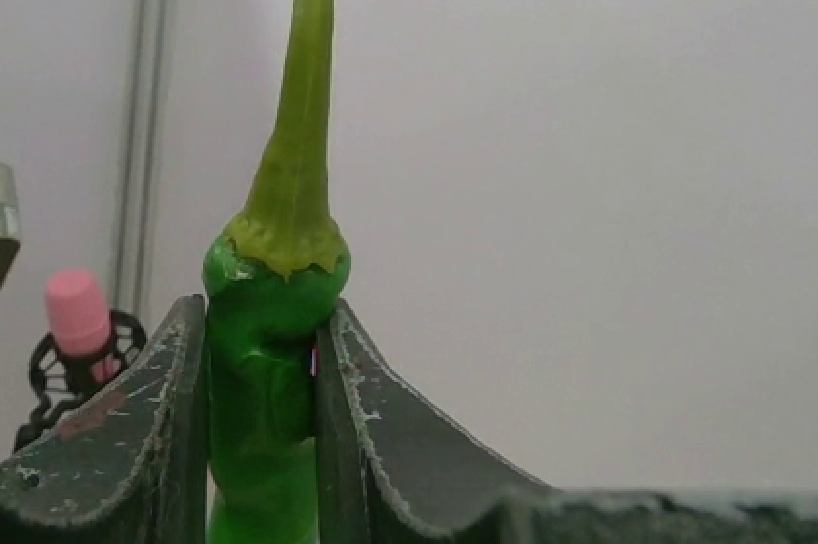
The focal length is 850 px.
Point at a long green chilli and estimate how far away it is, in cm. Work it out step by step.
Position in the image: (278, 256)
Edges: (205, 292), (340, 292)
Size in the image = 340 − 205 = 135 px
Real size ≈ 2.0 cm
Distance from the camera = focal length × real size ÷ size in the image = 850 × 2.0 ÷ 135 = 12.6 cm
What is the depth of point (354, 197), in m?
0.71
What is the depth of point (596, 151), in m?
0.58
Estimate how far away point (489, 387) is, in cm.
62.9
